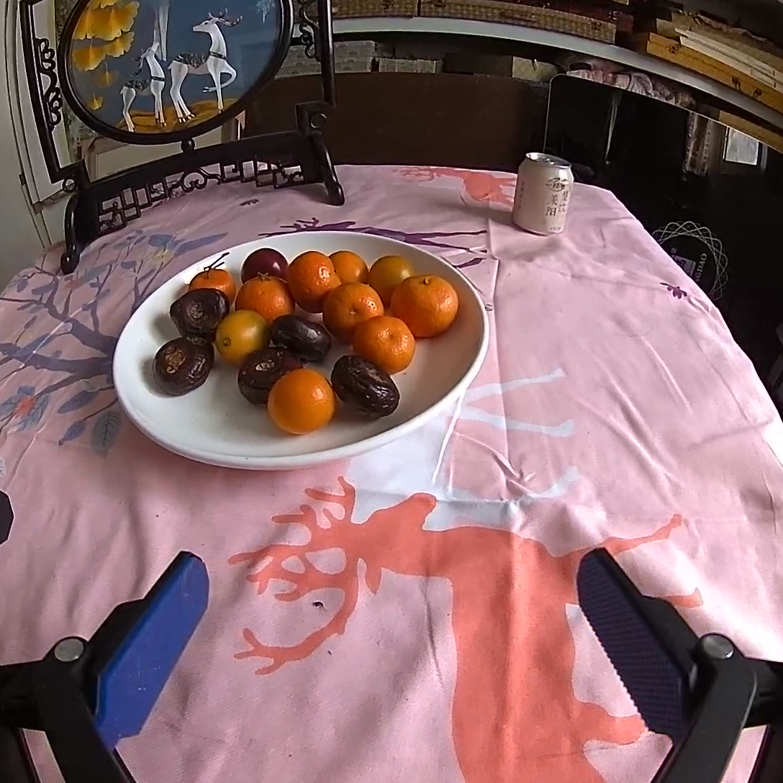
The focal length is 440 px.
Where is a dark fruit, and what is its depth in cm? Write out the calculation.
Position in the image: (359, 382)
Opposite edges: (333, 368), (396, 406)
Size in the image = sqrt((396 - 333)**2 + (406 - 368)**2) = 74 px
Actual size ~ 4.2 cm
Distance from the camera = focal length * actual size / size in the image = 440 * 4.2 / 74 = 25.0 cm
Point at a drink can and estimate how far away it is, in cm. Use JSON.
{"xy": [543, 177], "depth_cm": 40.9}
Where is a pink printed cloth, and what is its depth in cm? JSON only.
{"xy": [391, 703], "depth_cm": 15.9}
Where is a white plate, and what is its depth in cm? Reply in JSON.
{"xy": [211, 424], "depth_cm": 25.1}
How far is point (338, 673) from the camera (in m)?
0.168
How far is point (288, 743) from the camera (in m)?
0.146
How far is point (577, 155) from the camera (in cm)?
92.2
